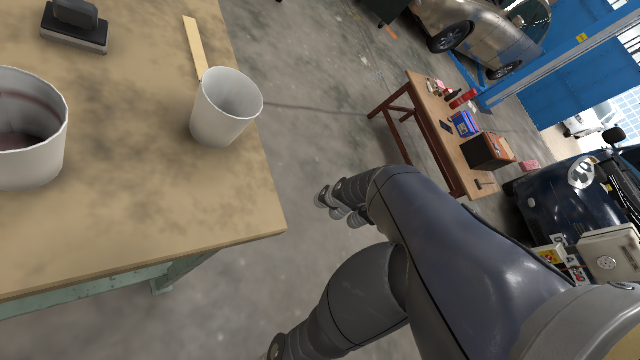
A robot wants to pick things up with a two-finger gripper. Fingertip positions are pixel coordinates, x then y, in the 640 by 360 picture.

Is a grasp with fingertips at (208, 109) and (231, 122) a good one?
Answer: No

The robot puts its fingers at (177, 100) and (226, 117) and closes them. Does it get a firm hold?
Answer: No

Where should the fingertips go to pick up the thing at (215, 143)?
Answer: [[188, 103], [249, 133]]

